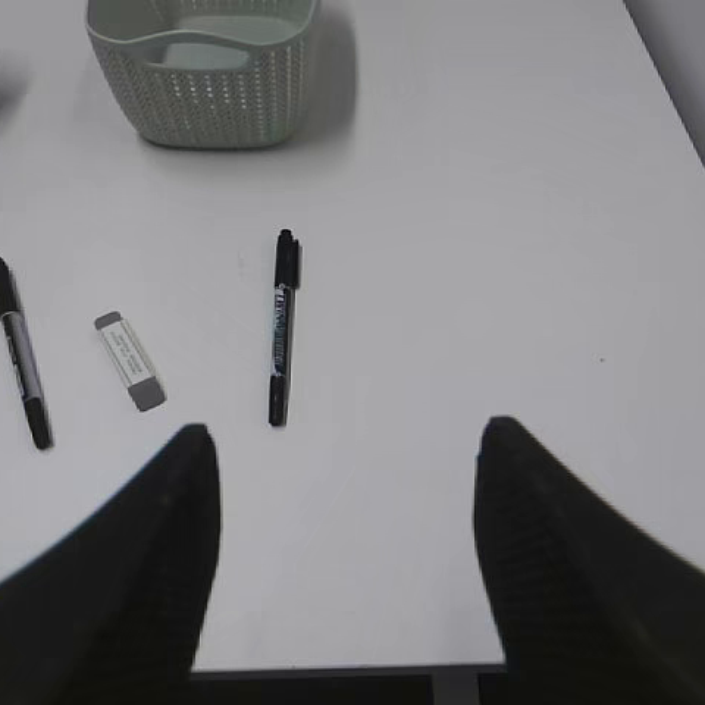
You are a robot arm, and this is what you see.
How far is the pen from where the fingertips are? Approximately 29.1 centimeters
